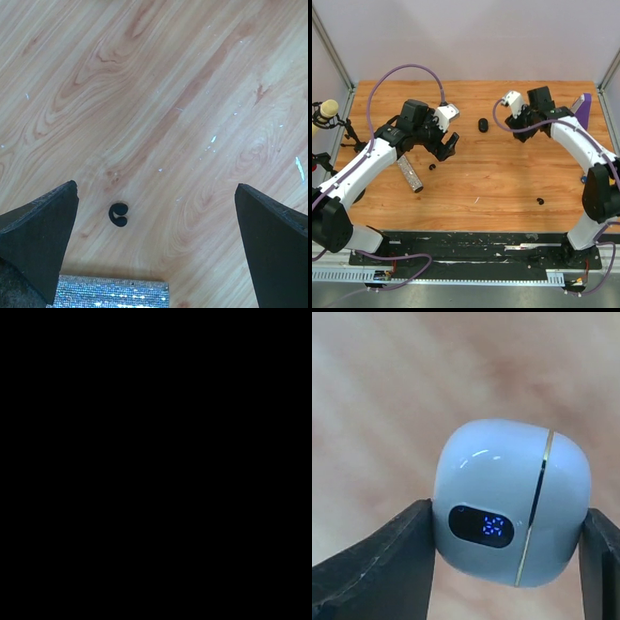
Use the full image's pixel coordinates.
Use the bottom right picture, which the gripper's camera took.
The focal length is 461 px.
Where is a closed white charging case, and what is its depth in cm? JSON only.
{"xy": [510, 502], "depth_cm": 12.6}
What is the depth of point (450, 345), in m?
0.25
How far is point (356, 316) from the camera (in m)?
0.24
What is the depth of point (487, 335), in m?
0.25
